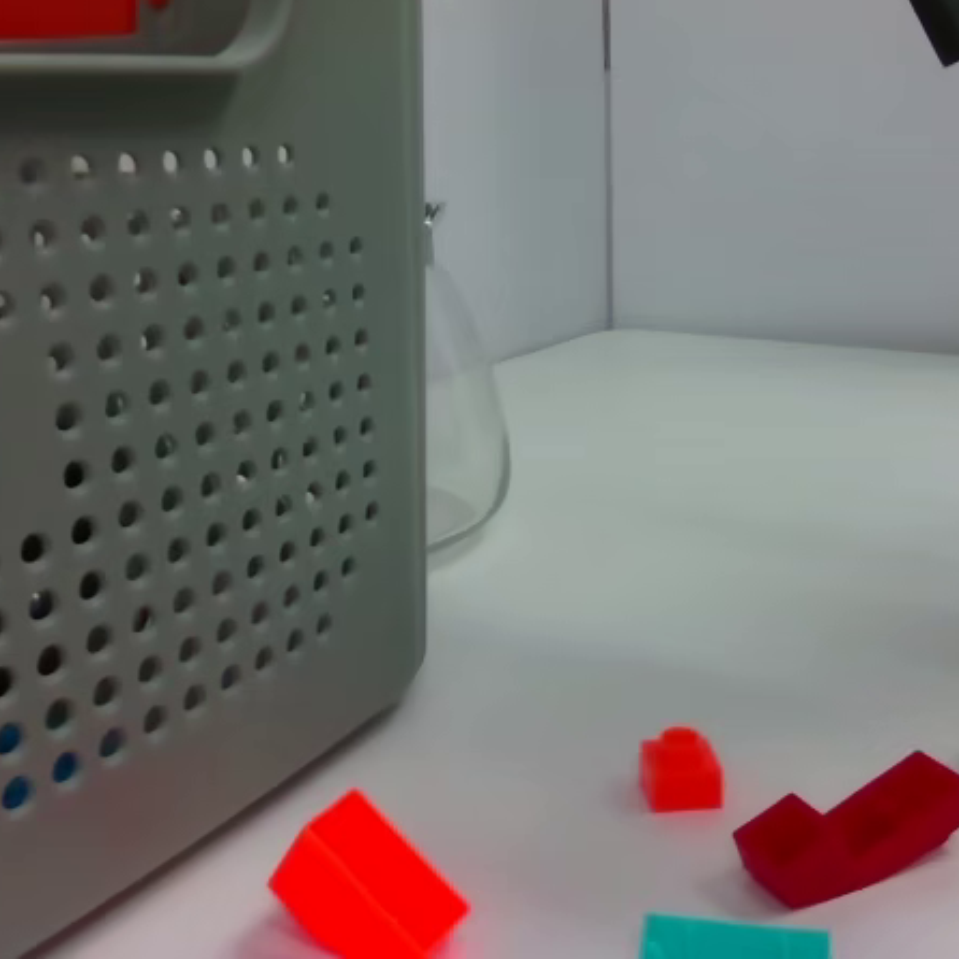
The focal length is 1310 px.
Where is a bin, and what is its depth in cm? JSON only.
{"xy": [153, 465], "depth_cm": 24.2}
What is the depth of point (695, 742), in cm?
29.2
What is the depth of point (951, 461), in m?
0.539
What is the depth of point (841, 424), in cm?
60.3
